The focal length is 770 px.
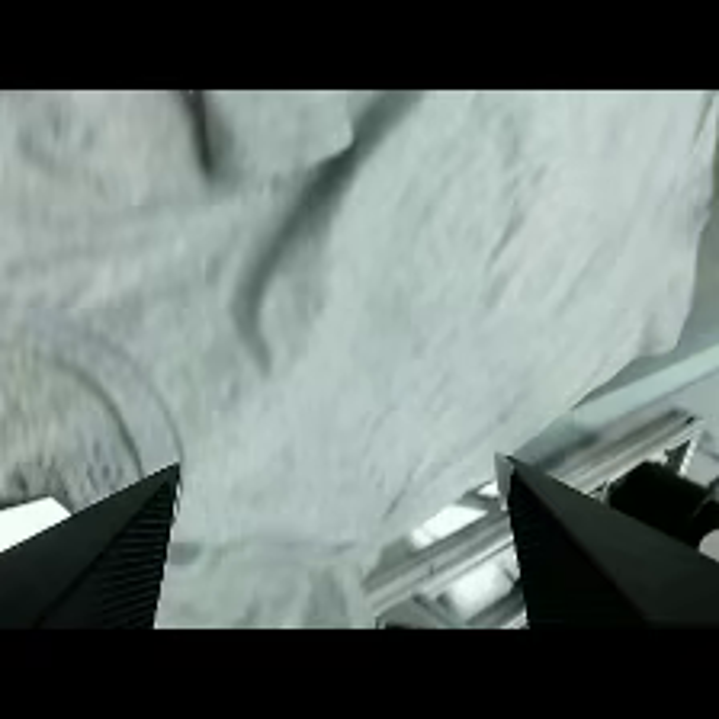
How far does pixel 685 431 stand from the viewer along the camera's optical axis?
2.727 ft

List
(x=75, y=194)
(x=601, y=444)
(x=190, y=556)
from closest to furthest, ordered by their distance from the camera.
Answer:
(x=75, y=194) → (x=190, y=556) → (x=601, y=444)

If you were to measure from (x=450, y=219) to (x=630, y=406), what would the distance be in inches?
15.64

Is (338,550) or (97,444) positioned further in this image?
(338,550)

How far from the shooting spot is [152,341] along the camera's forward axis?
0.309 meters

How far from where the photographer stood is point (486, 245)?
0.437m

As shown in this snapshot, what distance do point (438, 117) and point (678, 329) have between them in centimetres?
43.3

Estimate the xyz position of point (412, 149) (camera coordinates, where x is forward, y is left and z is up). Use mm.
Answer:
(362, -36, 105)

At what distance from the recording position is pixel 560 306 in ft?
1.737

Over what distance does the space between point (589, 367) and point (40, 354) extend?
0.443m

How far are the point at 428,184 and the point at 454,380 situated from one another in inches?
5.50

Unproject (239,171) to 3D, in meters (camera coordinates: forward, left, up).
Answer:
(0.302, 0.038, 0.078)

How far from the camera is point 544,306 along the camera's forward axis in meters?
0.514

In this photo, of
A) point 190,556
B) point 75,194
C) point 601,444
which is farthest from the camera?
point 601,444

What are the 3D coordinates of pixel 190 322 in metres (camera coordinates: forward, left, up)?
(0.318, 0.059, 0.020)

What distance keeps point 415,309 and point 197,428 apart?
14.1cm

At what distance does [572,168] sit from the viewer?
46.3 centimetres

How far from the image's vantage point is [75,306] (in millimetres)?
280

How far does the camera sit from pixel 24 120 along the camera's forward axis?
241mm

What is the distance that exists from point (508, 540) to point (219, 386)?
35.3 cm

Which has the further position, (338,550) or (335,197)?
(338,550)

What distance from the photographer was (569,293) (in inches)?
20.89

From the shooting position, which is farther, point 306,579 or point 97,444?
point 306,579
